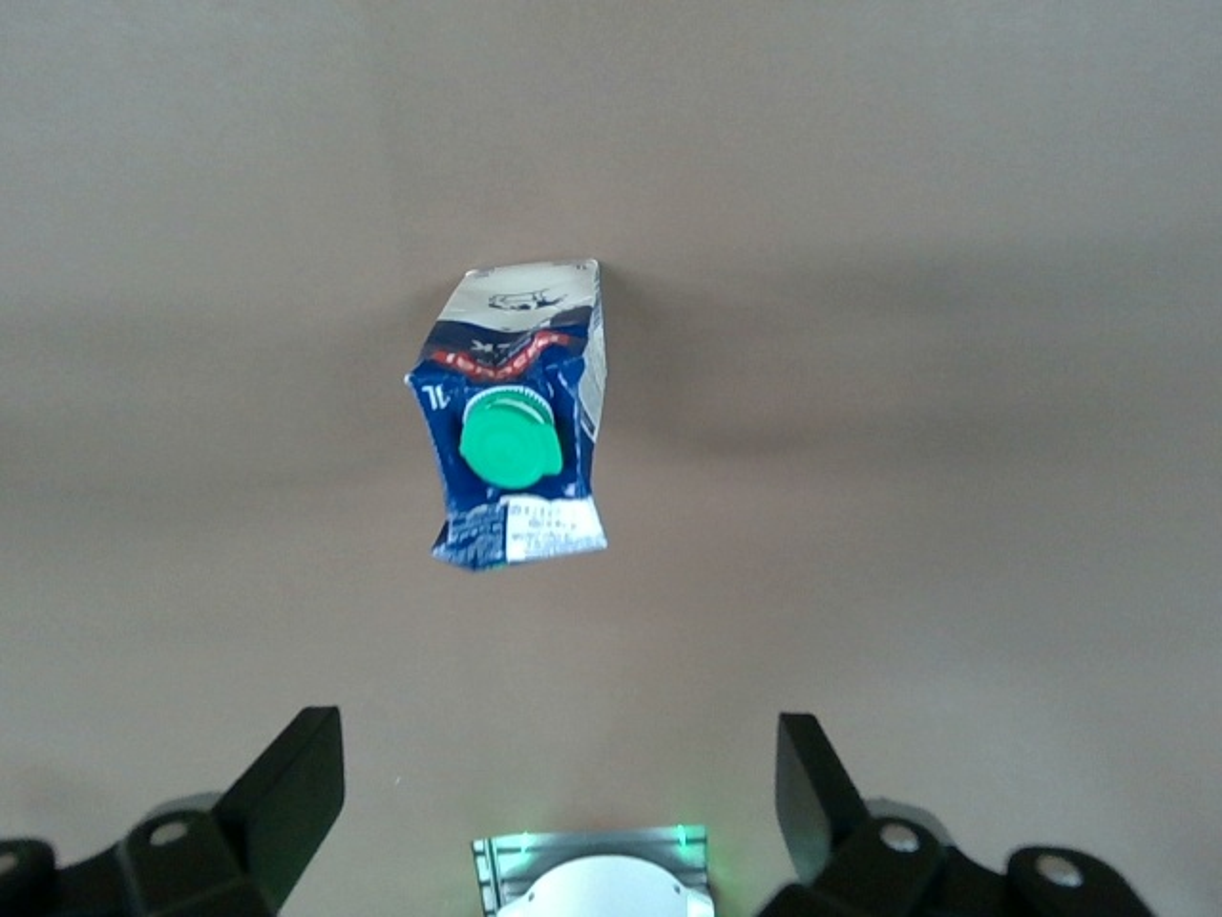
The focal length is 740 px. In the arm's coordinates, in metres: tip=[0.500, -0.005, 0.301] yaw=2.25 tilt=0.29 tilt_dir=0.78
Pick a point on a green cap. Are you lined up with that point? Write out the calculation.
Green cap: at (510, 444)
Where the gripper would land: (572, 520)
Error right in the image ~ -0.019 m
Error up in the image ~ 0.029 m
Image right, in the arm's axes = (cos(yaw), sin(yaw)) = (cos(2.25), sin(2.25)) = (-0.628, 0.778)
Image up, in the arm's axes = (-sin(yaw), cos(yaw)) = (-0.778, -0.628)
Move = error right * image right + error up * image up = -0.019 * (-0.628, 0.778) + 0.029 * (-0.778, -0.628) = (-0.011, -0.033) m
Goal = tip + move = (0.500, -0.005) + (-0.011, -0.033) = (0.489, -0.038) m
Distance to move = sqrt((-0.011)**2 + (-0.033)**2) = 0.035 m
Lined up (within 0.02 m)? 0.035 >= 0.02, so no
